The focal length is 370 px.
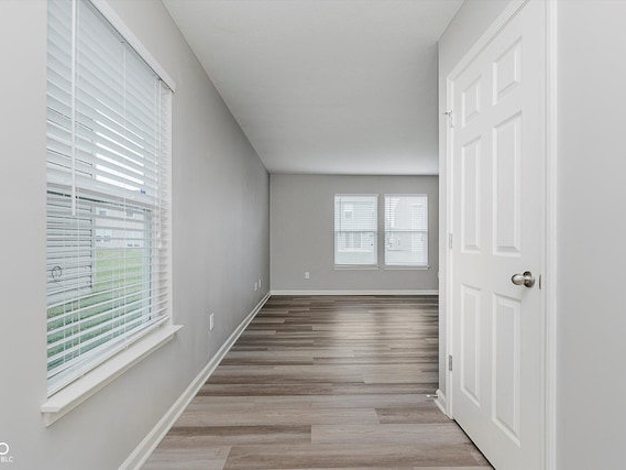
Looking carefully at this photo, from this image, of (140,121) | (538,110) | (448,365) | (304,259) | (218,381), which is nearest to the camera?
(538,110)

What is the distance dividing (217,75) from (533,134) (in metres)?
2.42

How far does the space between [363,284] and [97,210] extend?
6.40 m

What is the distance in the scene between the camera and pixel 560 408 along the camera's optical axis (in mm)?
1284

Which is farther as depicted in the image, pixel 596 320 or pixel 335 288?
pixel 335 288

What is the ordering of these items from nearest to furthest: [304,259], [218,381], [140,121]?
[140,121], [218,381], [304,259]

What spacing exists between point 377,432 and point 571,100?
6.18 ft

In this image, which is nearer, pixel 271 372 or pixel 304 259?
pixel 271 372

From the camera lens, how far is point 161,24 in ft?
6.81

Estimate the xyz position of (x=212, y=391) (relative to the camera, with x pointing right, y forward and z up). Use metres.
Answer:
(-0.72, 2.71, -1.13)

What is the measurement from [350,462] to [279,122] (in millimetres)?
3411

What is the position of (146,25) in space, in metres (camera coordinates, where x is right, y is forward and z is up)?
(-0.84, 1.90, 1.06)

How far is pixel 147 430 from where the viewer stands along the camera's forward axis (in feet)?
6.29

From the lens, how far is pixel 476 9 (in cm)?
190

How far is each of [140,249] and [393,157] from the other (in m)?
4.72

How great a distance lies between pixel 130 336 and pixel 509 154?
1915 mm

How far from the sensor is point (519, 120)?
1526mm

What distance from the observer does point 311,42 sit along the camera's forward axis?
97.1 inches

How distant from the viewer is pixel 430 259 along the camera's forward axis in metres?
7.58

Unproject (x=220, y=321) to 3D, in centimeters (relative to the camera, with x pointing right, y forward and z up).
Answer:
(-85, 344, -80)

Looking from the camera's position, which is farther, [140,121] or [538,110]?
[140,121]

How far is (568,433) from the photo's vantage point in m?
1.25

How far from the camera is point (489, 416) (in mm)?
1797
